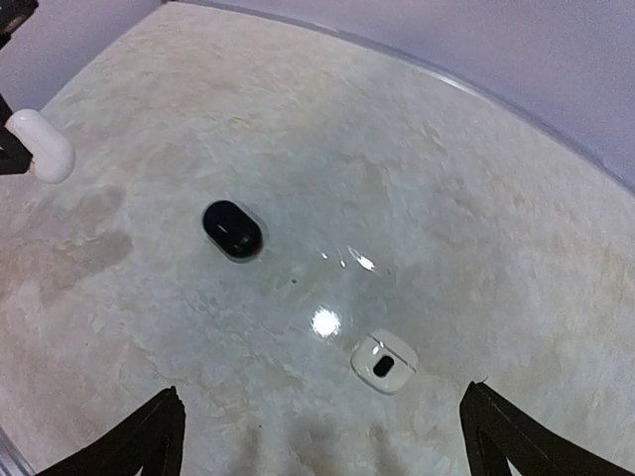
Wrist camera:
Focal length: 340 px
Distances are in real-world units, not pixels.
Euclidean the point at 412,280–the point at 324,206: 4 inches
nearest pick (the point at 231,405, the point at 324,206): the point at 231,405
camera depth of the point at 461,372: 11 inches
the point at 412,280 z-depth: 12 inches
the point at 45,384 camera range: 10 inches
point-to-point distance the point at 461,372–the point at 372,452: 4 inches
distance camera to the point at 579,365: 11 inches
